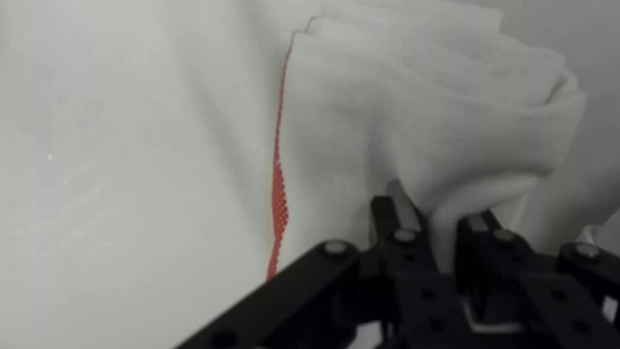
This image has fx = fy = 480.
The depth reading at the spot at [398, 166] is 15.7 cm.
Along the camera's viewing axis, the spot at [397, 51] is 16.4 cm out.
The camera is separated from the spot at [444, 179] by 14.9 cm.
